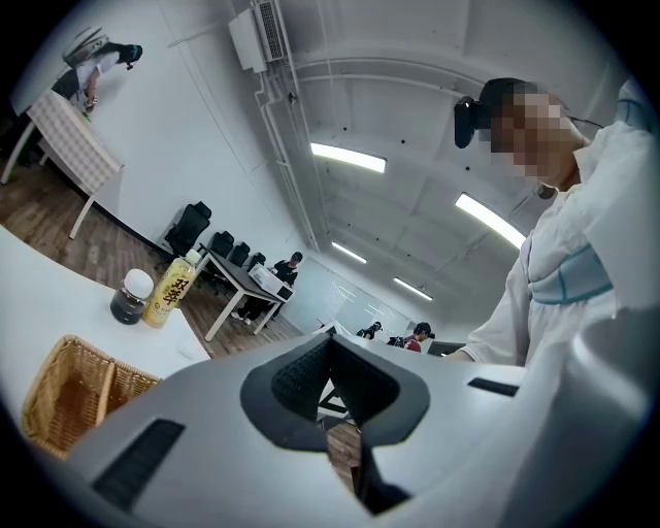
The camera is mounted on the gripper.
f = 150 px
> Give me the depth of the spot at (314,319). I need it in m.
4.813 m
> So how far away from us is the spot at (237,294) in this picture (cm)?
137.6 cm
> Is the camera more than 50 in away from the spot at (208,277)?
yes
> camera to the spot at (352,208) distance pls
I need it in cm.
413.1 cm
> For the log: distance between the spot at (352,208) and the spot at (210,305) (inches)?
151.5 in
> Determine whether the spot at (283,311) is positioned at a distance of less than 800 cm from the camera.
yes
